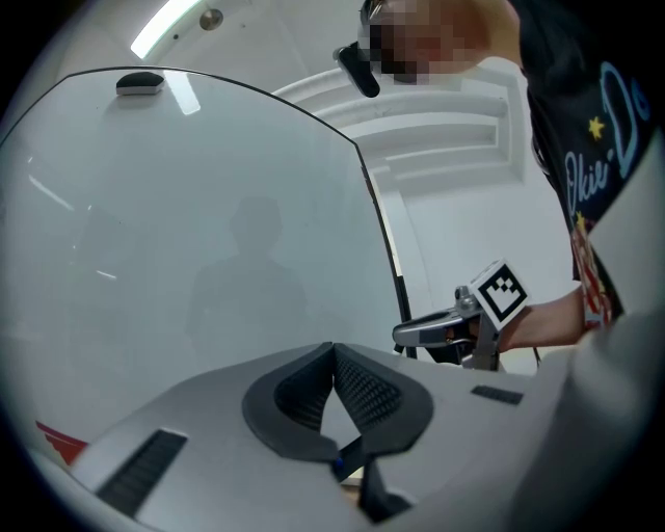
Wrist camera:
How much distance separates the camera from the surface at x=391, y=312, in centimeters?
35.5

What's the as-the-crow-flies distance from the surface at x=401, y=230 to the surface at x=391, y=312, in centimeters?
49.1

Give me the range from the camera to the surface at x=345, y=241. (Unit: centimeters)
32.3

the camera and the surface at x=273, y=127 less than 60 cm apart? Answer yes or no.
Yes

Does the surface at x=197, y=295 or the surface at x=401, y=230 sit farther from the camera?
surface at x=401, y=230

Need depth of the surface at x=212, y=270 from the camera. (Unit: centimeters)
16.1

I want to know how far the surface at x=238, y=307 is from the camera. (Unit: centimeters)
17.0

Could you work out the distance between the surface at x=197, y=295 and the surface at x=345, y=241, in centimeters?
26.7

